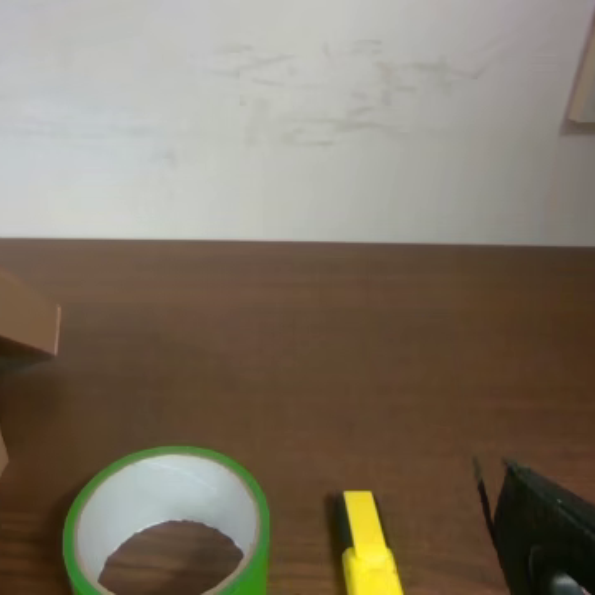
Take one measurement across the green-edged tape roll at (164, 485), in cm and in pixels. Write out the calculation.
Actual size ≈ 8.8 cm
Edges: (66, 520), (268, 520)
Size in the image = 268 - 66 = 202 px
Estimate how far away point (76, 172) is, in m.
0.597
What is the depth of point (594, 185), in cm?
59.1
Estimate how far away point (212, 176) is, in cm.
59.5
